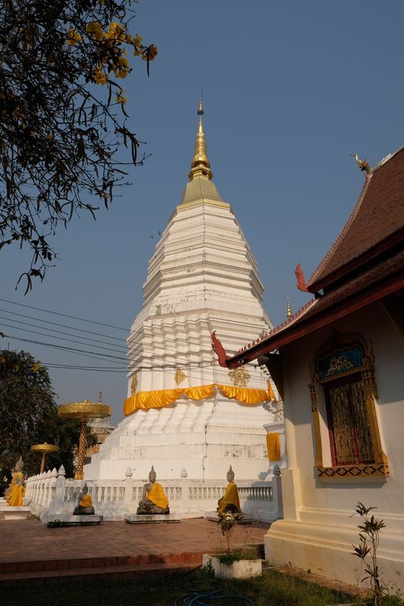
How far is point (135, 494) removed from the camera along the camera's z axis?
519 inches

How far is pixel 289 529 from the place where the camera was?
6.62 metres

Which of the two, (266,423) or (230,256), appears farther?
(230,256)

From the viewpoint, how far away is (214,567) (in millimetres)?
6004

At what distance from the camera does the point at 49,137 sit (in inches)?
151

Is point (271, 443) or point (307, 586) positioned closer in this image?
point (307, 586)

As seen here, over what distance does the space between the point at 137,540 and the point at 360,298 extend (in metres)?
6.47

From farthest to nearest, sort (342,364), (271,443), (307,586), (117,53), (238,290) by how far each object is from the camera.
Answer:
(238,290)
(271,443)
(342,364)
(307,586)
(117,53)

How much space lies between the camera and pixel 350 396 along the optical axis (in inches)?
243

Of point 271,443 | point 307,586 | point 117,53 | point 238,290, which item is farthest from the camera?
point 238,290

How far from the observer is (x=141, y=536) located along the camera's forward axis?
9.39m

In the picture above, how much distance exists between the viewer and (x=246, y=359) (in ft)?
24.0

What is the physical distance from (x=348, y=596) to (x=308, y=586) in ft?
1.66

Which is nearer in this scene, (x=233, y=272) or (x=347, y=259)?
(x=347, y=259)

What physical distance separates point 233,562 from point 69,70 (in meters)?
5.58

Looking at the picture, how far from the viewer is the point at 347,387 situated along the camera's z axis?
6246mm

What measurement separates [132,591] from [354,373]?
3756 millimetres

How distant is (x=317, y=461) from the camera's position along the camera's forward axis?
253 inches

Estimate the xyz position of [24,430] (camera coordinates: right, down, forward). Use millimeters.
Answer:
(-7757, 5556, 20422)

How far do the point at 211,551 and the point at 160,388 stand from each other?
12784 mm

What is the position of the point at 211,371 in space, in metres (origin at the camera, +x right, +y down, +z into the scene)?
(0.40, 2.80, 19.22)

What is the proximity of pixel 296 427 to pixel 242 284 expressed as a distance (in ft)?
52.7

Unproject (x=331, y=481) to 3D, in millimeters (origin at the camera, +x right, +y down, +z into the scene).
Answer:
(1711, 2370, 6211)
